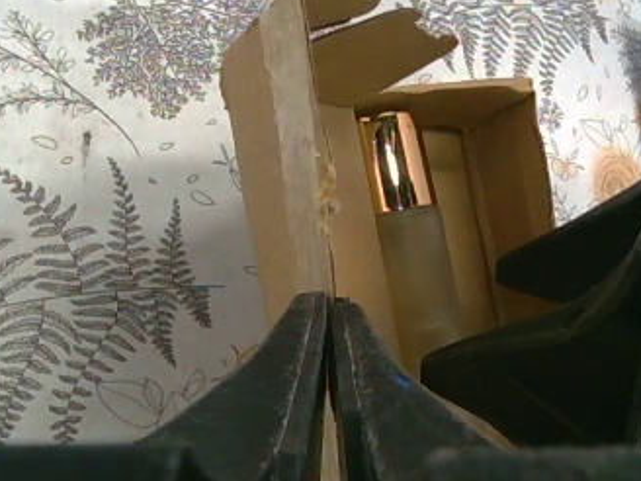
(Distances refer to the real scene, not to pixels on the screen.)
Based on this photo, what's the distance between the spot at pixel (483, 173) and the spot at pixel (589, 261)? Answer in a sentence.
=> As the crow flies, the spot at pixel (483, 173) to the spot at pixel (589, 261) is 0.075m.
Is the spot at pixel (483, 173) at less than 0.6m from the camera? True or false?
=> true
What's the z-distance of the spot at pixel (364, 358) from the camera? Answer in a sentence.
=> In this image, the depth of the spot at pixel (364, 358) is roughly 0.110m.
